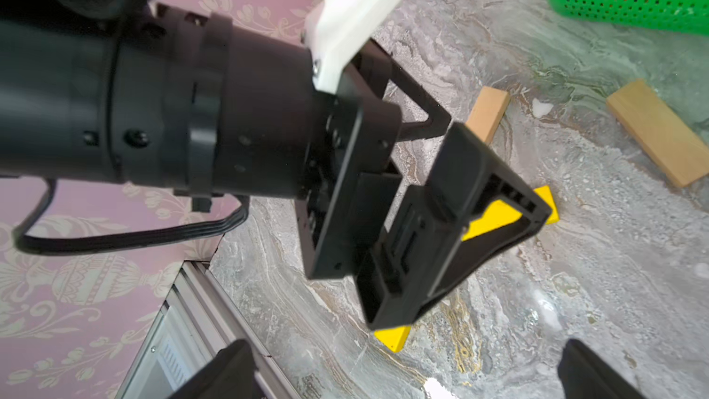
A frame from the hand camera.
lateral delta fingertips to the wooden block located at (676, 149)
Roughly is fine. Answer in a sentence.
The TCP must translate sideways to align with the wooden block located at (676, 149), by 8 in right.
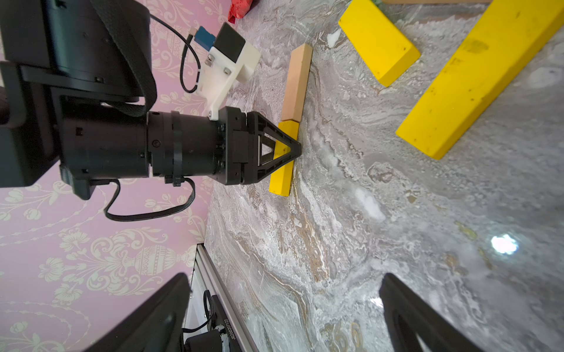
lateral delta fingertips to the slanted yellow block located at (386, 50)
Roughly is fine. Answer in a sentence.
The TCP must translate sideways to align with the slanted yellow block located at (386, 50), by 3 in right.
